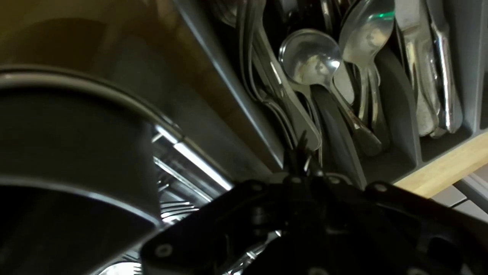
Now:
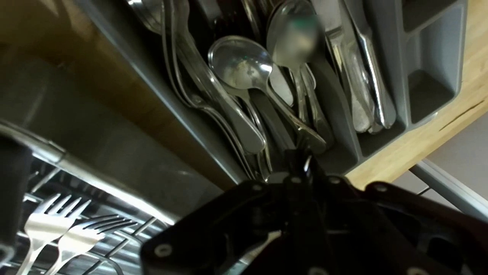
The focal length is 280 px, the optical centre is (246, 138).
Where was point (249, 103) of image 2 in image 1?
[310, 100]
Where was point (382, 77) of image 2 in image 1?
[454, 78]
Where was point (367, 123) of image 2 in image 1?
[431, 126]
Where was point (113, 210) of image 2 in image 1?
[175, 197]
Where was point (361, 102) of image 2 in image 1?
[427, 104]
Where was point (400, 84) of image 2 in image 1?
[474, 86]
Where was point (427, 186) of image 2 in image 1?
[464, 197]
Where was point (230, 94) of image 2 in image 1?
[294, 90]
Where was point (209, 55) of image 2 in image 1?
[281, 48]
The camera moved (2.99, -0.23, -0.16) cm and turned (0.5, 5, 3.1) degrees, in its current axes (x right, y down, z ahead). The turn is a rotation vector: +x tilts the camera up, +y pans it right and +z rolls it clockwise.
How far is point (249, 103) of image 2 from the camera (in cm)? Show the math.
In image 1: (310, 100)
Lens distortion: small
Corrected for the turn = (310, 100) rotated by (-0.5, -5, -3.1) degrees = (283, 100)
Parallax in x = 283 - 249 = 34 px
Pixels from centre = 283 - 246 = 37 px
Depth = (focal length * move right - pixels from centre * move ahead) / parallax = (280 * 2.99 - 37 * (-0.16)) / 34 = (837.2 - (-5.92)) / 34 = 843.12 / 34 = 24.8 cm
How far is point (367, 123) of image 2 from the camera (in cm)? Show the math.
In image 1: (431, 126)
Lens distortion: small
Corrected for the turn = (431, 126) rotated by (-0.5, -5, -3.1) degrees = (397, 120)
Parallax in x = 397 - 367 = 30 px
Pixels from centre = 397 - 246 = 151 px
Depth = (focal length * move right - pixels from centre * move ahead) / parallax = (280 * 2.99 - 151 * (-0.16)) / 30 = (837.2 - (-24.16)) / 30 = 861.36 / 30 = 28.7 cm
